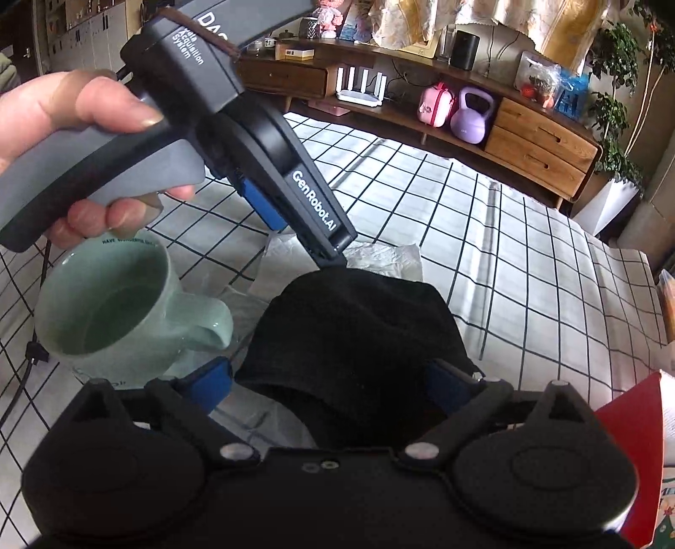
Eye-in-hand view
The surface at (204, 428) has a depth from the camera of 6 cm.
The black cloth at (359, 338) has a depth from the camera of 14 cm.
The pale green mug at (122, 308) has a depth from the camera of 17 cm.
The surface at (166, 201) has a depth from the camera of 28 cm.
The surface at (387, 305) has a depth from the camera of 17 cm.
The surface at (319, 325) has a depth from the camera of 15 cm.
